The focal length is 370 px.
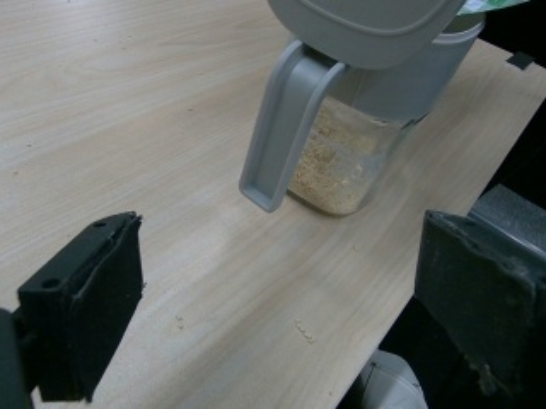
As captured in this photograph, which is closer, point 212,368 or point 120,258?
point 120,258

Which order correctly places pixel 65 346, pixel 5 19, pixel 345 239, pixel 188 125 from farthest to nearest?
pixel 5 19 > pixel 188 125 > pixel 345 239 > pixel 65 346

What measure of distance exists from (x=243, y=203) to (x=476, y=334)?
0.141 metres

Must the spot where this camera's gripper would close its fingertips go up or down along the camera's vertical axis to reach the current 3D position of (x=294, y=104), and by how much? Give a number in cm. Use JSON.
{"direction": "up", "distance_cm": 4.6}

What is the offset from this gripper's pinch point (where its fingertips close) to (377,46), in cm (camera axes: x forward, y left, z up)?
(1.2, -3.2, 6.0)

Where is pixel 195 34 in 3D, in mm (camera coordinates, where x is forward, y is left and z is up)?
(326, 70, 151)

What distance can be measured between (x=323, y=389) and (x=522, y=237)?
1227mm

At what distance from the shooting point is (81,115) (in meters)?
0.222

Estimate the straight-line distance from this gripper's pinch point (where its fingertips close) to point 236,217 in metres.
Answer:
0.086

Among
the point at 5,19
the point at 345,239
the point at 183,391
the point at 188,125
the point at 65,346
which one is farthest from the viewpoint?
the point at 5,19

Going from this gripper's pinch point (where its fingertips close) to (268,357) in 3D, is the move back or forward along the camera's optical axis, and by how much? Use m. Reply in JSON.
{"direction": "forward", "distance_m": 0.038}

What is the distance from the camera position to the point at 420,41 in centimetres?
12.1

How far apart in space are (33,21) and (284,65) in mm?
259

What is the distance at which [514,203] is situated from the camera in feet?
4.058

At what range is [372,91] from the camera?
0.498 ft

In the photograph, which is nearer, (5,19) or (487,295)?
(487,295)

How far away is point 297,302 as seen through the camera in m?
0.172

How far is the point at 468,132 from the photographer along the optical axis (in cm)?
31.4

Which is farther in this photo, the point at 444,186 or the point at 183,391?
the point at 444,186

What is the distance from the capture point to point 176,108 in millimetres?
248

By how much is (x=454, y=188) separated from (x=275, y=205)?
150mm

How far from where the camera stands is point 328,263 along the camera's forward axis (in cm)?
19.1

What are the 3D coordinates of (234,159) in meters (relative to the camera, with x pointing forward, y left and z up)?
(0.228, 0.024, 0.028)

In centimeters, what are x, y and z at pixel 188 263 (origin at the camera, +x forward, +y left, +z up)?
(17.2, 4.0, -2.8)

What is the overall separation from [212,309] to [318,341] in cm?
4.8

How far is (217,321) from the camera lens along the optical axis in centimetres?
15.7

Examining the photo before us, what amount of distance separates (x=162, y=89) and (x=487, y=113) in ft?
0.934
